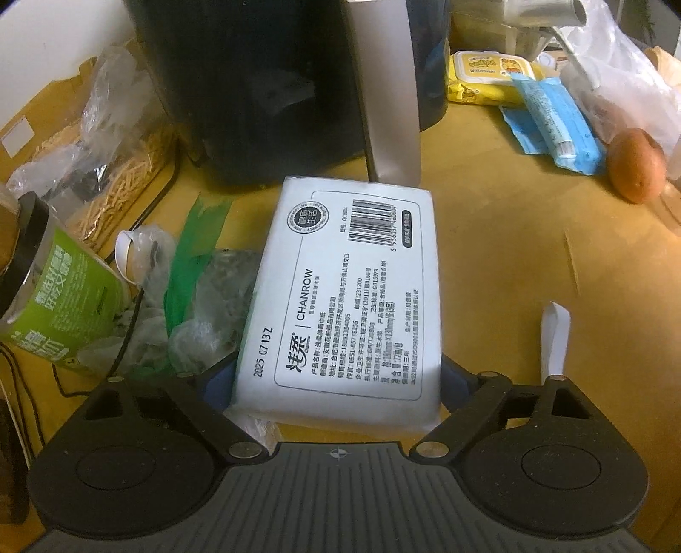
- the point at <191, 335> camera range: 15.9cm
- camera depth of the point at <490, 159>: 24.9cm
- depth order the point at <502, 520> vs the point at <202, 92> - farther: the point at <202, 92>
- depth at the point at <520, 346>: 17.2cm
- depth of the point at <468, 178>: 23.9cm
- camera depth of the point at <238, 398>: 11.3cm
